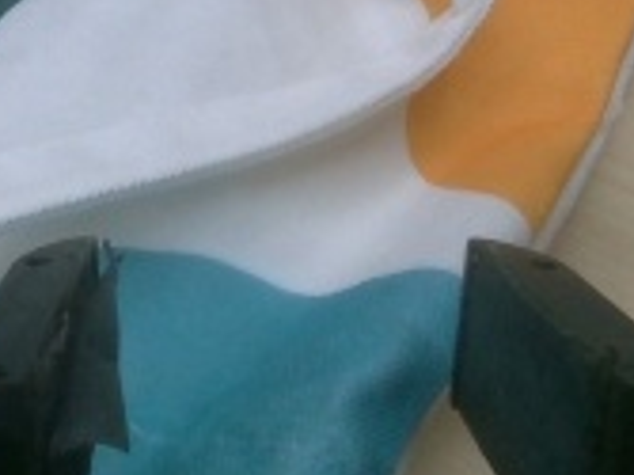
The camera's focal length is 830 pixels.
Distance of the spot at (x=430, y=24) from the lens? 18 centimetres
what depth is the spot at (x=559, y=305) at 9 centimetres
Given 20 centimetres, is the spot at (x=214, y=229) nearer the camera than that? yes
how far the spot at (x=544, y=245) from the spot at (x=138, y=142) 8 centimetres
the spot at (x=609, y=51) further from lens than the spot at (x=24, y=294) yes
What's the z-distance of the spot at (x=138, y=142) from the camera? 14 centimetres
Is it more than 12 centimetres from the camera to the spot at (x=544, y=245)? yes
